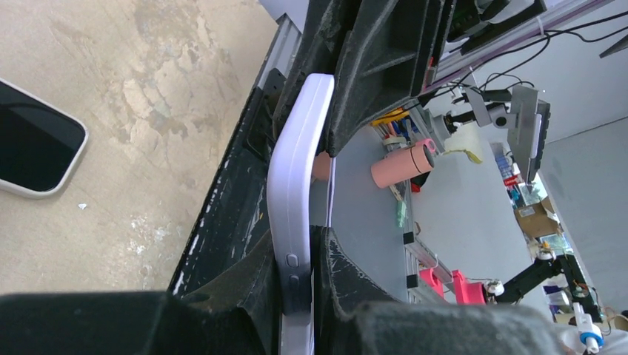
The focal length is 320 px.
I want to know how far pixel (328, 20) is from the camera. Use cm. about 13.4 cm
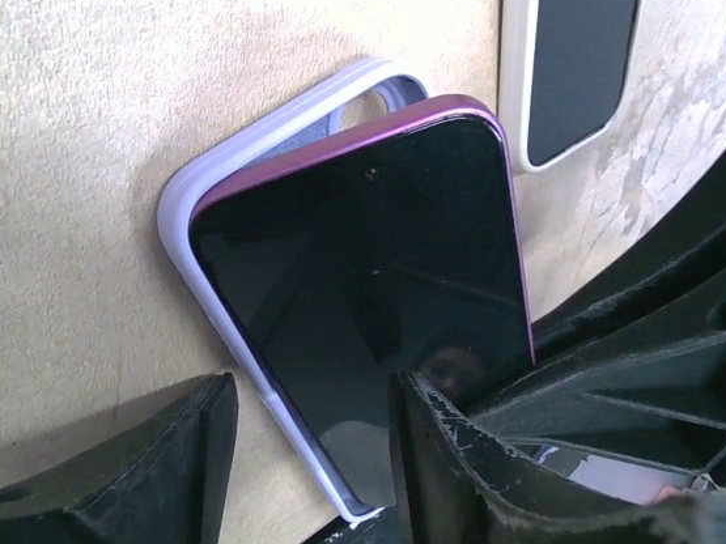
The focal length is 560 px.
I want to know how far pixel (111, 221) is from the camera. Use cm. about 11.4 cm
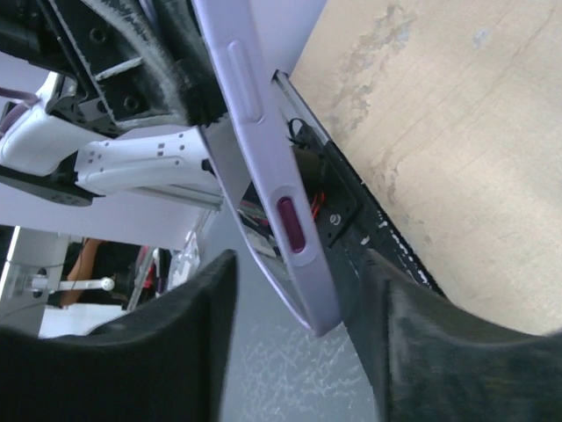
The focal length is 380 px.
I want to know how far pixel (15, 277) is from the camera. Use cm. about 108.1 cm
